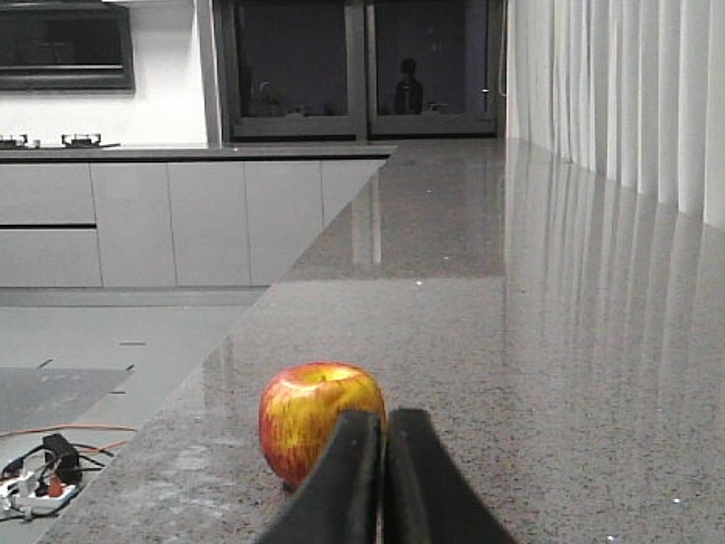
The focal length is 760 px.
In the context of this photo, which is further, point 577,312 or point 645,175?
point 645,175

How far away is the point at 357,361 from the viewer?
64.7 centimetres

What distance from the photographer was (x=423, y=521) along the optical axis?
0.088 meters

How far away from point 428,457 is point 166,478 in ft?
1.265

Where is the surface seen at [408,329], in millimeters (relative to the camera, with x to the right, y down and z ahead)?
(44, 56, 737)

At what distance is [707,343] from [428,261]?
1.469 feet

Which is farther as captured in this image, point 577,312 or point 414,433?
point 577,312

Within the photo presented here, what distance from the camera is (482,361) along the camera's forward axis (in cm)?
63.4

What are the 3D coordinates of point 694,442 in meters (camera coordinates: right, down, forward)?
(0.208, 0.107, 0.475)

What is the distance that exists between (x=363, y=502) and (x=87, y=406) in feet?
9.685

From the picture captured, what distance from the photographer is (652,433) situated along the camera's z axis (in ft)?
1.607

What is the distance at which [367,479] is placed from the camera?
0.325 ft

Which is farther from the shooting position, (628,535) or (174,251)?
(174,251)

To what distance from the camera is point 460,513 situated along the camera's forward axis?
0.294ft

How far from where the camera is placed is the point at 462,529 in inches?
3.38

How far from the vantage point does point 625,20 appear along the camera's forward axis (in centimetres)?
179.9

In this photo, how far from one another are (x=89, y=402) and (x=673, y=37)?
7.659ft

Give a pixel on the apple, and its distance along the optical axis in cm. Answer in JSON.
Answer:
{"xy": [307, 417], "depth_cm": 40.7}
